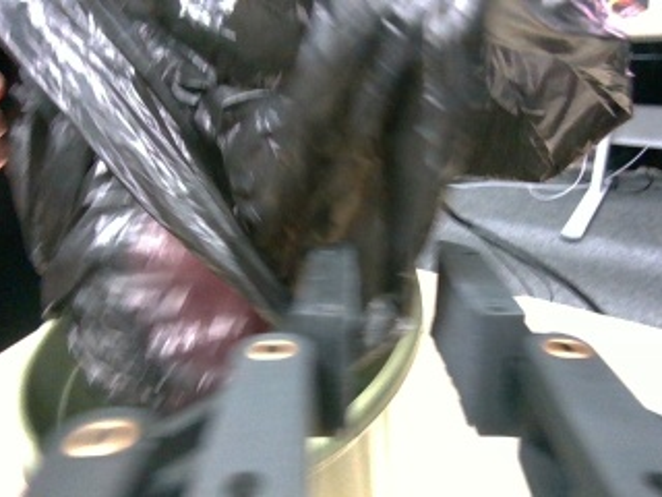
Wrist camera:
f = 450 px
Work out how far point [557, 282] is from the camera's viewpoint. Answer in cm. 139.0 centimetres
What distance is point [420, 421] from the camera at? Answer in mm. 393 millimetres
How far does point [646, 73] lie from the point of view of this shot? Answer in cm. 154.3 centimetres
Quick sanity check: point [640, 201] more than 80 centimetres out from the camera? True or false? true
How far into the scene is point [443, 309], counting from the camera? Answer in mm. 93 millimetres
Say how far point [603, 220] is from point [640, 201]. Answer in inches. 8.5 inches
